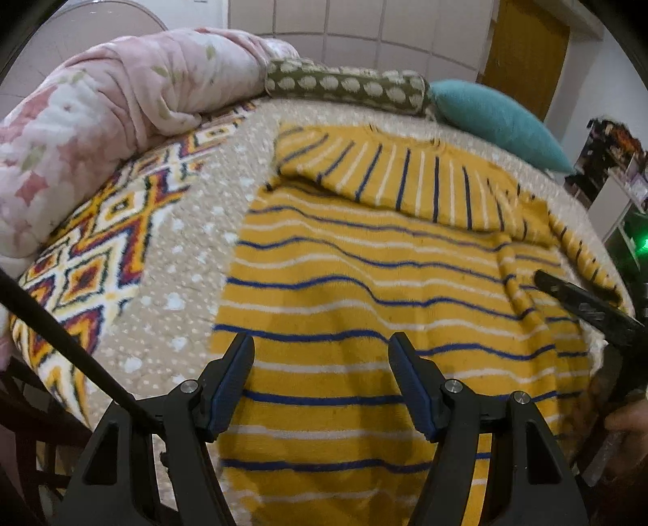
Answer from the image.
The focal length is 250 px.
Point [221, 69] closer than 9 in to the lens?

No.

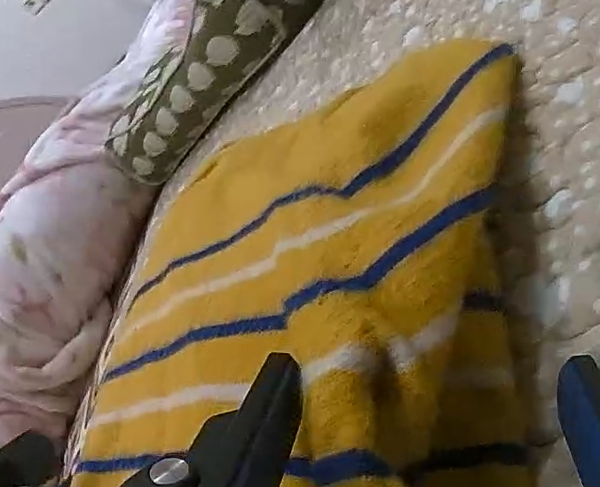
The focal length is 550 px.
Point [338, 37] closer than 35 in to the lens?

Yes.

